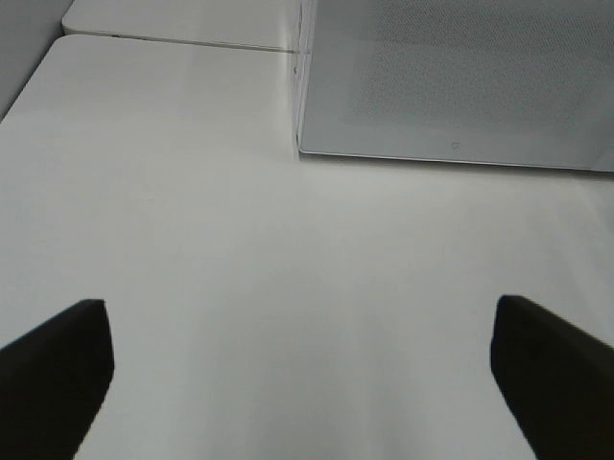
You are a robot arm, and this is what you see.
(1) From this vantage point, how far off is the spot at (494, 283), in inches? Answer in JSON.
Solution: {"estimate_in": 17.0}
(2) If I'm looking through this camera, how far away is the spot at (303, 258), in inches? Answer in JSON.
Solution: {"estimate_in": 17.1}
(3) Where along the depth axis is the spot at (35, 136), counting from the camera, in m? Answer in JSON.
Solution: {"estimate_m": 0.519}
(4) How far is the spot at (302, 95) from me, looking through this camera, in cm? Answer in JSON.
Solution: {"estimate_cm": 47.5}
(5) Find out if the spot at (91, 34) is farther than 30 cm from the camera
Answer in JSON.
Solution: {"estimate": true}
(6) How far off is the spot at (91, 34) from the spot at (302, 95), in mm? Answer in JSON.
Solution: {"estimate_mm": 378}
